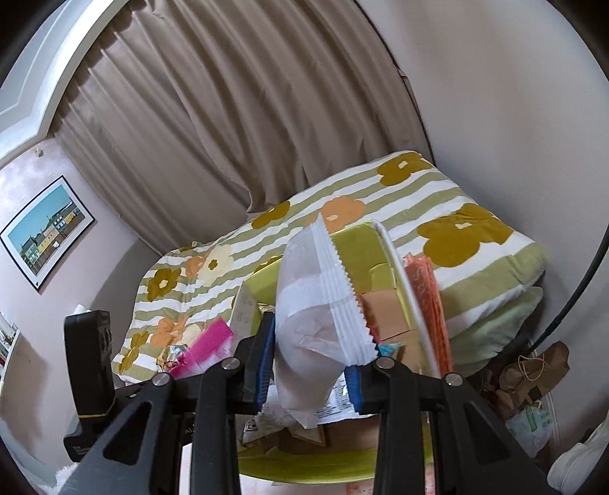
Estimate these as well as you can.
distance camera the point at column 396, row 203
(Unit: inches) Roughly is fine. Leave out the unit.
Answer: 31
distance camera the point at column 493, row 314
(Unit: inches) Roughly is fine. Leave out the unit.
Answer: 15
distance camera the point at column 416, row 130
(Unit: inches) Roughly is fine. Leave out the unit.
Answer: 41
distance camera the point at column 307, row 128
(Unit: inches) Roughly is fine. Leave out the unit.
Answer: 46
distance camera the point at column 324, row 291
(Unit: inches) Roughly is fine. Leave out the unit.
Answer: 4
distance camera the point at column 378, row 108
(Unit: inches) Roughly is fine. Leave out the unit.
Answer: 40
